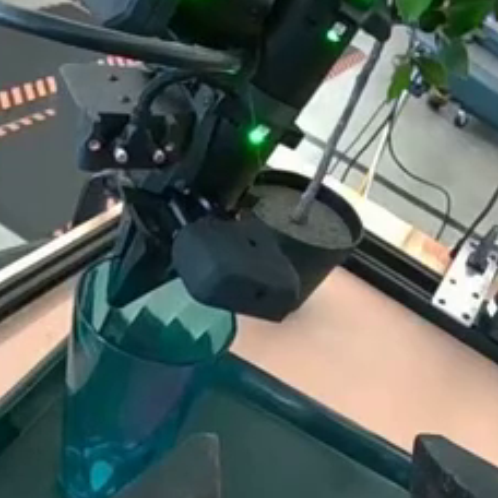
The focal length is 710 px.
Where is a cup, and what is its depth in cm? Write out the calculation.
Pixel: (147, 346)
Endpoints: (66, 359), (183, 423)
Size in pixels = sqrt((183 - 66)^2 + (423 - 359)^2) = 133 px
Physical size: about 8.3 cm
Distance from the camera = focal length * physical size / size in pixels = 710 * 8.3 / 133 = 44.3 cm
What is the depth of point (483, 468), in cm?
9.1
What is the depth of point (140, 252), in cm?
40.1
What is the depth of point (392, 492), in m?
0.608
